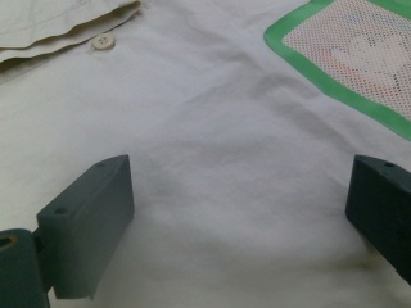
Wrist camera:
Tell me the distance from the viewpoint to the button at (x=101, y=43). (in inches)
5.6 inches
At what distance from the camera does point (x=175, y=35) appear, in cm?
14.3 centimeters
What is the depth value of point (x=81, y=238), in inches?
2.3 inches
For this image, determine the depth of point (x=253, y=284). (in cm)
8.7 centimeters
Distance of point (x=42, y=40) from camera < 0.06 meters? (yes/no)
no
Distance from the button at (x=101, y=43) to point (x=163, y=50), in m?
0.032 meters
